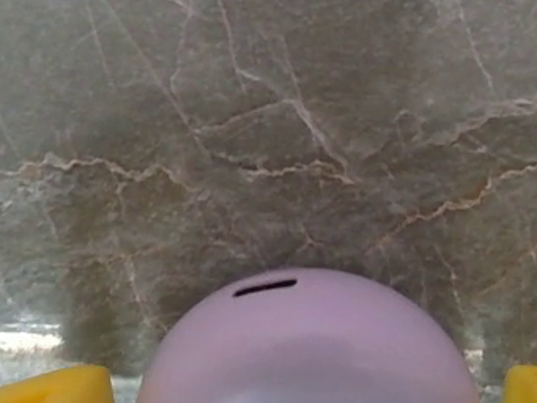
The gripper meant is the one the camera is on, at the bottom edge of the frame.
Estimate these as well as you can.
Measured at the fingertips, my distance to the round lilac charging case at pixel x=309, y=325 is 2.2cm.
